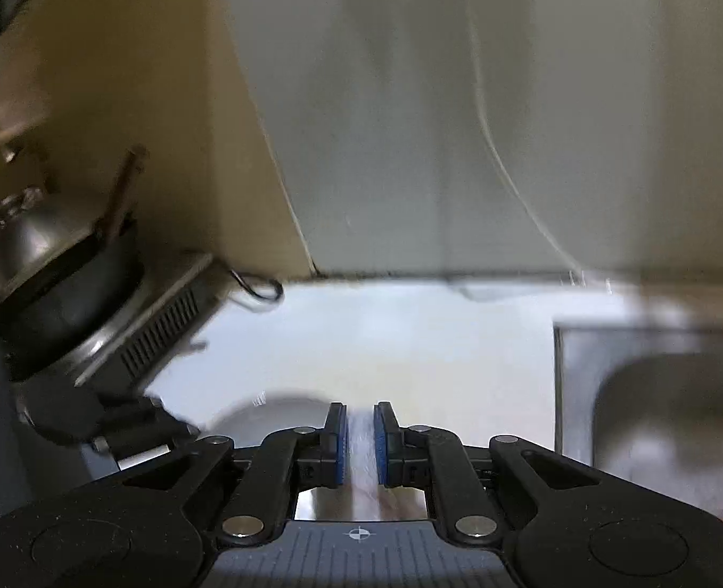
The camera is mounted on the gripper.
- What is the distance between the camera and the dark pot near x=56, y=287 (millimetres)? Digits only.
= 312
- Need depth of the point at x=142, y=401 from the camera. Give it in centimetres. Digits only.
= 20.9
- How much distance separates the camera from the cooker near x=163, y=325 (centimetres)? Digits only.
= 45.9
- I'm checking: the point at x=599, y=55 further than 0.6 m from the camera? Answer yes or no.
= No
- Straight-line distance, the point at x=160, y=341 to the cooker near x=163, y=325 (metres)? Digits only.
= 0.022
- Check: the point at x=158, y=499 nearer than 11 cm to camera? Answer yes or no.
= Yes
